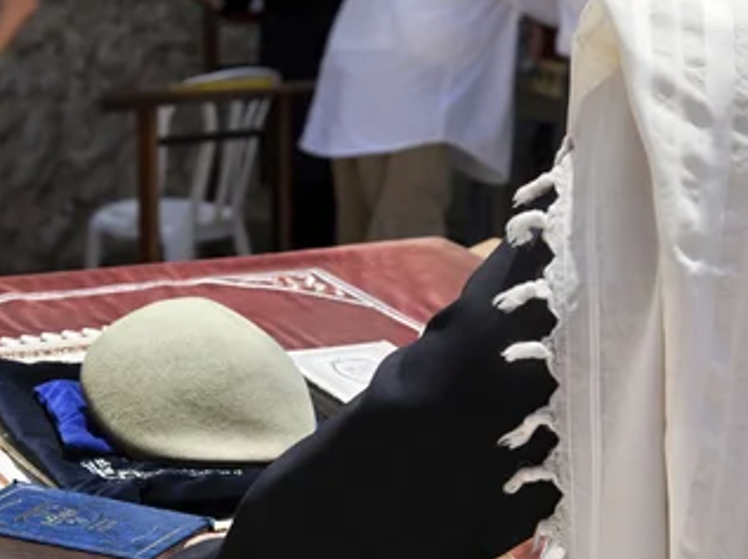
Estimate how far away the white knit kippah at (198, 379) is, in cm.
197.7
